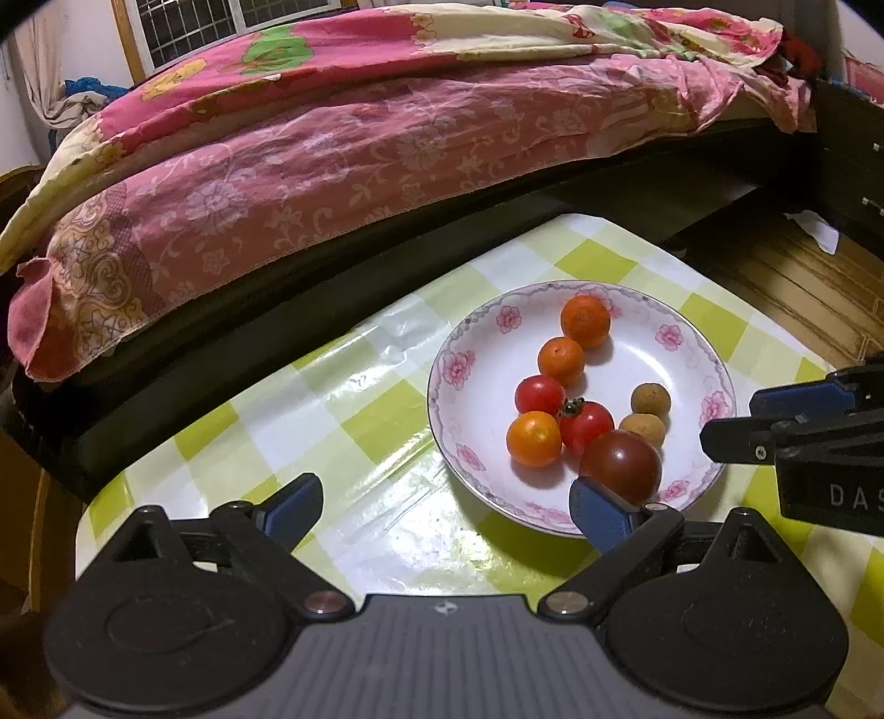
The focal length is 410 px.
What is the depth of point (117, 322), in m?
0.23
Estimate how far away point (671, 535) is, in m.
0.08
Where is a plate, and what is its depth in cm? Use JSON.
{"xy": [685, 326], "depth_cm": 24.1}
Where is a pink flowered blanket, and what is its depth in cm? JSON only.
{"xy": [332, 143], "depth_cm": 26.4}
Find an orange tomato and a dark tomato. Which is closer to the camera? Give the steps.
Orange tomato: pixel (535, 440), depth ≈ 20.9 cm
Dark tomato: pixel (622, 465), depth ≈ 17.9 cm
Depths: 17.9 < 20.9
Closer: dark tomato
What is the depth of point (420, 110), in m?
0.28
